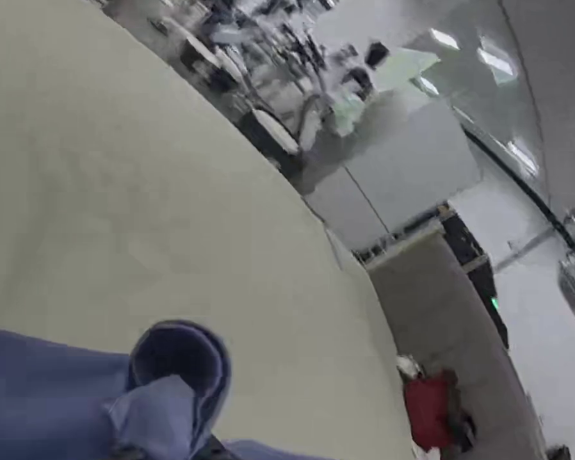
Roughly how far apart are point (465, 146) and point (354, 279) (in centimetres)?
290.2

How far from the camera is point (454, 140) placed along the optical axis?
3318mm

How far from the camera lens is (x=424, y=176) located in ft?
11.493

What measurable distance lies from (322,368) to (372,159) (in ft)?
10.112

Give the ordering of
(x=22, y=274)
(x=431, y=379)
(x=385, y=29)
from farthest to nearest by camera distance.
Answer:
(x=385, y=29)
(x=431, y=379)
(x=22, y=274)

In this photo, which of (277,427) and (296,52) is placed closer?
(277,427)

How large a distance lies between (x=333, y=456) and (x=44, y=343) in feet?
1.234

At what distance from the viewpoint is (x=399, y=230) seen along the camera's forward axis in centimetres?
383.3

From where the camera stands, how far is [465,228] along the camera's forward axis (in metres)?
4.435

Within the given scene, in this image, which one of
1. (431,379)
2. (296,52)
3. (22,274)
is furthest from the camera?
(296,52)

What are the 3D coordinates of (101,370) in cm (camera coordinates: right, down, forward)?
(-10.2, 8.0, 17.5)

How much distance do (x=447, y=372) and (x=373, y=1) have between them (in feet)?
19.072

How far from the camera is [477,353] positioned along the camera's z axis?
104.9 centimetres

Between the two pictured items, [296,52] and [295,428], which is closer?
[295,428]

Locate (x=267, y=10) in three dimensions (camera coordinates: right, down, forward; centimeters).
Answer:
(-4.6, -212.8, 321.4)

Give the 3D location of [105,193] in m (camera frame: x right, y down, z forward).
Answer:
(-0.160, -0.036, 0.297)

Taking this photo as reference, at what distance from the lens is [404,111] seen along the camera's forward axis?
3331 millimetres

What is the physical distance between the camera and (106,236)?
0.265 metres

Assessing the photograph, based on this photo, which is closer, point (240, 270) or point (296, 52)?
point (240, 270)

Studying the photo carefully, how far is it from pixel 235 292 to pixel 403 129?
320.7 centimetres

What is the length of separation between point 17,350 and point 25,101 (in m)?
0.255

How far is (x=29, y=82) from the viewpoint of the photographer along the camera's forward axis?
11.62 inches

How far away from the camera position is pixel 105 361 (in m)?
0.183
